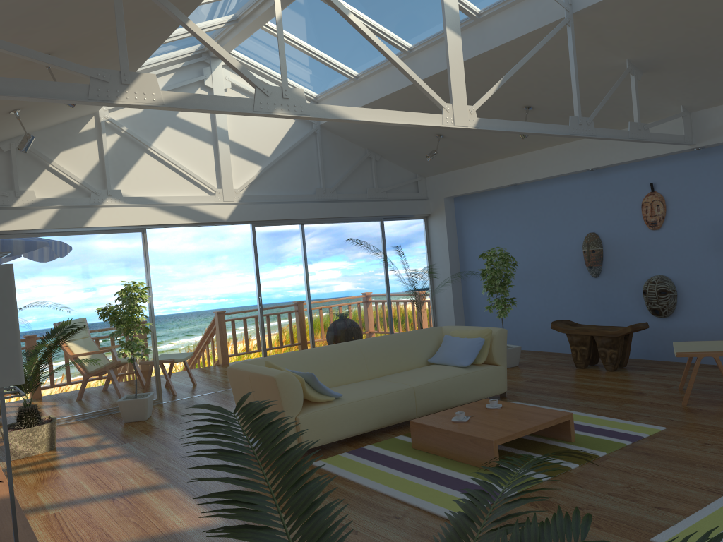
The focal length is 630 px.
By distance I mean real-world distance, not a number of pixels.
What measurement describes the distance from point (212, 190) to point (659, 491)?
573cm

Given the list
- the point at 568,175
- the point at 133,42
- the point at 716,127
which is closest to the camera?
the point at 133,42

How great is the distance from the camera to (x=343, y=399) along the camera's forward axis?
4.76 m

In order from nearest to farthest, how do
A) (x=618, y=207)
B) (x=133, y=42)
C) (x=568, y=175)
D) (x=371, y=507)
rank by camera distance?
1. (x=371, y=507)
2. (x=133, y=42)
3. (x=618, y=207)
4. (x=568, y=175)

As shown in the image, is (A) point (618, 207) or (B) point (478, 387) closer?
(B) point (478, 387)

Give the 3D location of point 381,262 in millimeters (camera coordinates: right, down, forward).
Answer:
(286, -125, 8886)

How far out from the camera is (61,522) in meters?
3.71

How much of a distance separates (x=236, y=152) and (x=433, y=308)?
376 centimetres

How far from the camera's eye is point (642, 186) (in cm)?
686

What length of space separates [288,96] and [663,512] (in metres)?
2.94

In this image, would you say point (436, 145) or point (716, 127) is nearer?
point (716, 127)

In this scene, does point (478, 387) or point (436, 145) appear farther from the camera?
point (436, 145)

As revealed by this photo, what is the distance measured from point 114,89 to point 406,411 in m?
3.22

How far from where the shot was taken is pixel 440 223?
9.22m

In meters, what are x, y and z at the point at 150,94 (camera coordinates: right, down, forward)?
(-1.04, -0.87, 3.09)

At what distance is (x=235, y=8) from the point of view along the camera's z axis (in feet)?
20.4

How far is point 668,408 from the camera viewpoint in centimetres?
494

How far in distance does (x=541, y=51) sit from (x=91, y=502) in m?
5.15

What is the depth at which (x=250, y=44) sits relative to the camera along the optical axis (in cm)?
732

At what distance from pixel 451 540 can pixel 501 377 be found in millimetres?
4581

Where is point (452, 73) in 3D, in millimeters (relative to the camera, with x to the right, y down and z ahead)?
(622, -1358, 4295)

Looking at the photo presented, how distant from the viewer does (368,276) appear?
8741 millimetres

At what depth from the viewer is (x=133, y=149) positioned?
22.9ft
